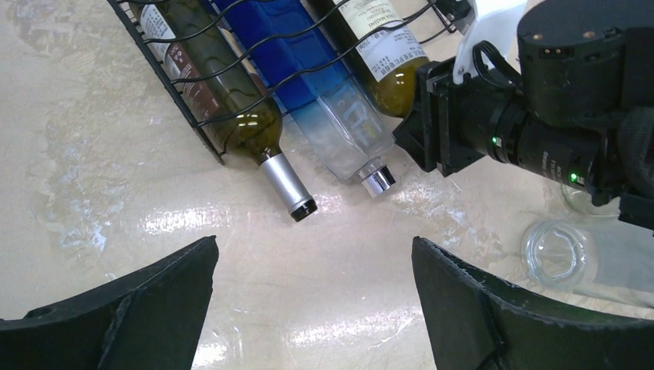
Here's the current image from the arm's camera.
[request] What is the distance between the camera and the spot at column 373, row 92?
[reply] The distance between the lens and the spot at column 373, row 92 is 35cm.
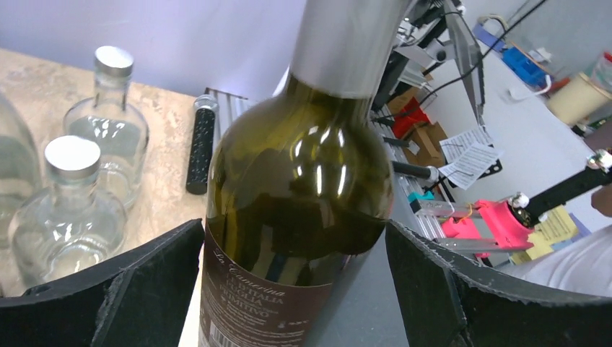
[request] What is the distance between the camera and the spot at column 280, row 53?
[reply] The distance between the lens and the spot at column 280, row 53 is 68cm.
